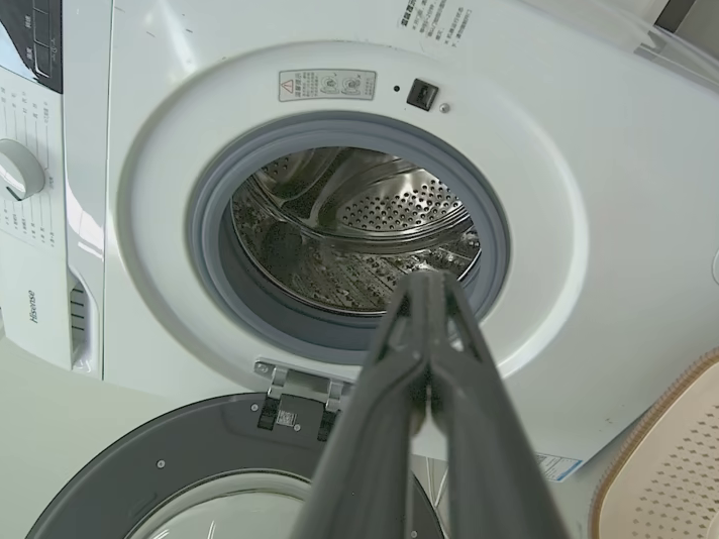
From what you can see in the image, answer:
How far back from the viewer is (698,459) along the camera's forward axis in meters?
0.503

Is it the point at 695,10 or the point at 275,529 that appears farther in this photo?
the point at 695,10

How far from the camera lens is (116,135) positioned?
0.455m

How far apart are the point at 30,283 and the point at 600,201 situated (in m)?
0.611

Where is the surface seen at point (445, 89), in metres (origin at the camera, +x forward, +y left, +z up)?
(0.411, -0.071, 0.151)

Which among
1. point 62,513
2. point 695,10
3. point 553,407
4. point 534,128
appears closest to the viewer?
point 534,128

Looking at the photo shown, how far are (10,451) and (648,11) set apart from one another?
1755 mm

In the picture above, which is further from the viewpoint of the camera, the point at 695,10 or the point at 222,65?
the point at 695,10

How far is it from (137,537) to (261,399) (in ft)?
0.608

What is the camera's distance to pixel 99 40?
0.403 meters

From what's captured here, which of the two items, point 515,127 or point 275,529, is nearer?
point 515,127

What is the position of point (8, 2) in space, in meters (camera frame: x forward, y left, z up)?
(0.397, 0.265, 0.202)

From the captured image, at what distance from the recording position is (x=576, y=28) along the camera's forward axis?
0.353 m

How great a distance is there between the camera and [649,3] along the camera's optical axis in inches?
32.42

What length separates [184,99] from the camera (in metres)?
0.435

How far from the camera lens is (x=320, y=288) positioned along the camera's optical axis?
87.3 cm

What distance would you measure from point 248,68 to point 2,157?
243 millimetres

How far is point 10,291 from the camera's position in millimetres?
611

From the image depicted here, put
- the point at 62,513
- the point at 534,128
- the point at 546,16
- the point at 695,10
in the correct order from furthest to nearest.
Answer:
the point at 695,10 > the point at 62,513 > the point at 534,128 > the point at 546,16

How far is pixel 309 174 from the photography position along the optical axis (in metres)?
0.907

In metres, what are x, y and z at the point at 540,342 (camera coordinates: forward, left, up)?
(0.579, -0.214, -0.087)

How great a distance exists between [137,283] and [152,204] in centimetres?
10.6

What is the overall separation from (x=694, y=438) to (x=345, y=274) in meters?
0.604
